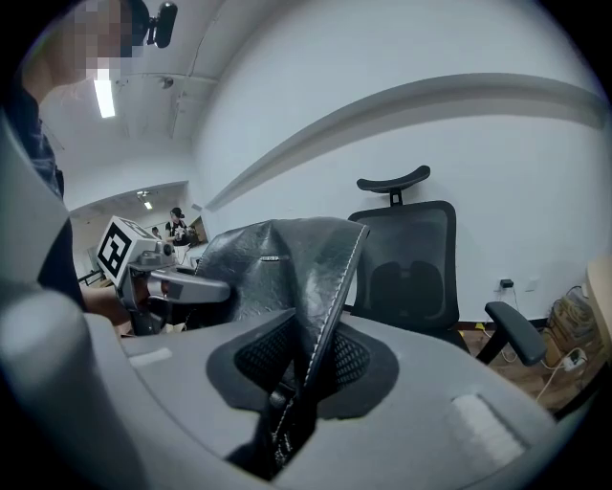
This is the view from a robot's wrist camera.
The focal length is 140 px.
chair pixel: (406, 264)
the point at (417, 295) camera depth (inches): 19.7
